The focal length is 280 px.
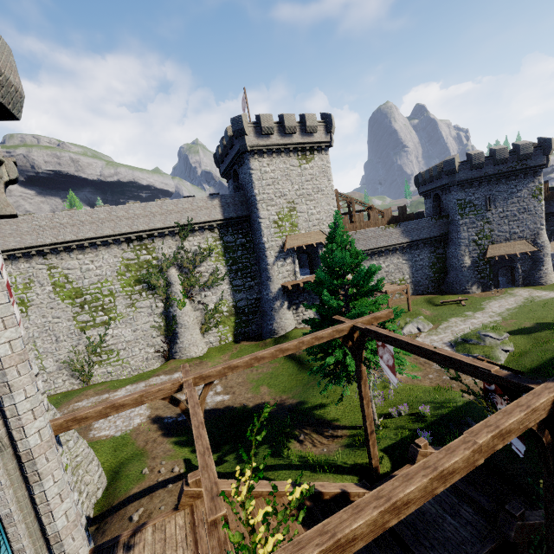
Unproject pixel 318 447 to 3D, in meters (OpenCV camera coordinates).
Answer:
(2.07, 8.42, 13.64)

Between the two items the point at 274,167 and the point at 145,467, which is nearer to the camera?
the point at 145,467

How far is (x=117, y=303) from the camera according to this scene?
1064 inches

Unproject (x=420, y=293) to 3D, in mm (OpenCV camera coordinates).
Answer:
(19637, 2195, 37969)

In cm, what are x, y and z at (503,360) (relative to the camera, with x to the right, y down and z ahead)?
(1614, 596, 1975)

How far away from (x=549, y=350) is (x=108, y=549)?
25892mm

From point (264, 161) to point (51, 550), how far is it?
29028 millimetres

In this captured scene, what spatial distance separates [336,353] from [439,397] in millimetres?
8147

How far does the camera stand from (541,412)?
4805 millimetres

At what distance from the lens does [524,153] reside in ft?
105

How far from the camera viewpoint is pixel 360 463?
11.9 m

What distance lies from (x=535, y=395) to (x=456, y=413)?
10239 mm

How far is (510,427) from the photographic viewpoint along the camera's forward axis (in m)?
4.48

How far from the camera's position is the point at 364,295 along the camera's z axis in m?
13.2

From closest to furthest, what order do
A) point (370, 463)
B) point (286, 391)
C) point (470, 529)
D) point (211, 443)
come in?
1. point (470, 529)
2. point (370, 463)
3. point (211, 443)
4. point (286, 391)

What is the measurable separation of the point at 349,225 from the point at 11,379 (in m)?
34.6

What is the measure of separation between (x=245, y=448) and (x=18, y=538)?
1120 centimetres

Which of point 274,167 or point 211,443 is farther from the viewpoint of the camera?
point 274,167

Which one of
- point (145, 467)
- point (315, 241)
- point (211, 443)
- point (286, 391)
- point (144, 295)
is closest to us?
point (145, 467)

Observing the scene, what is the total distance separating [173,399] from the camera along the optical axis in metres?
8.09

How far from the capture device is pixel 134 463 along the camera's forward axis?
14992mm

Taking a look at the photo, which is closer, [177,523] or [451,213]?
[177,523]

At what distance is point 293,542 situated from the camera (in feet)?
10.8
